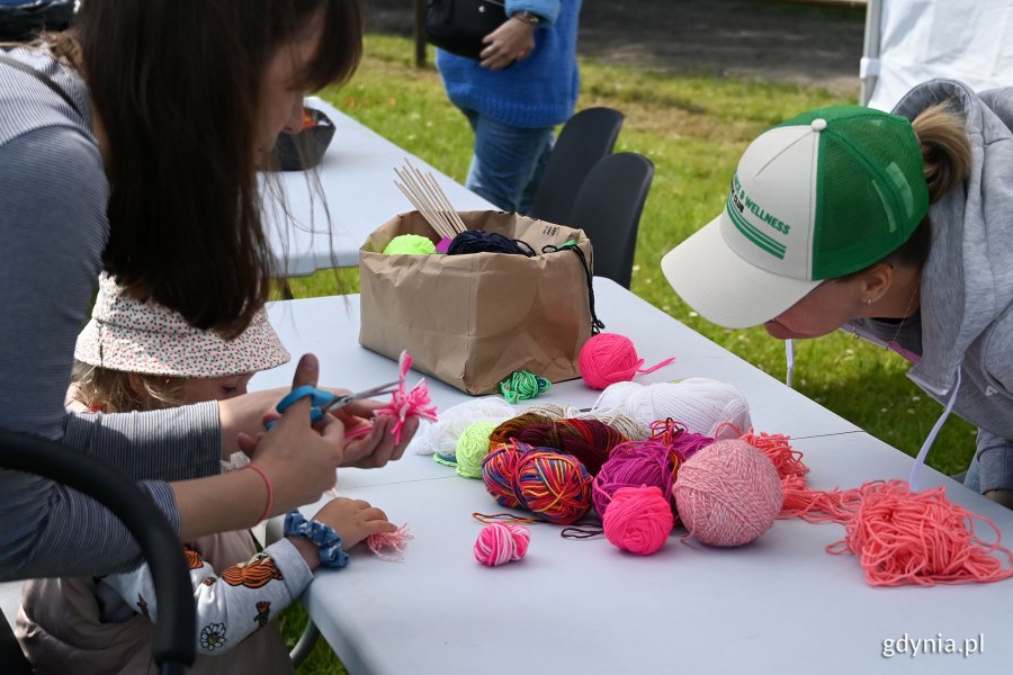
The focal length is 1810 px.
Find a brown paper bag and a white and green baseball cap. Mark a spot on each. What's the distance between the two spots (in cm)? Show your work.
Brown paper bag: at (478, 302), depth ≈ 207.9 cm
White and green baseball cap: at (804, 214), depth ≈ 183.5 cm
Offset in the image plane ≈ 34.5 cm
Depth offset = 207.9 - 183.5 = 24.4 cm
Distance = √(offset in the image plane² + depth offset²) = √(34.5² + 24.4²) = 42.3 cm
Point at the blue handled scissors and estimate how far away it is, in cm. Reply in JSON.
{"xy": [329, 399], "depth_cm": 163.6}
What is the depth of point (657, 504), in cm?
172.7
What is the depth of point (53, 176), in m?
1.436
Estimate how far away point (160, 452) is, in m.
1.683
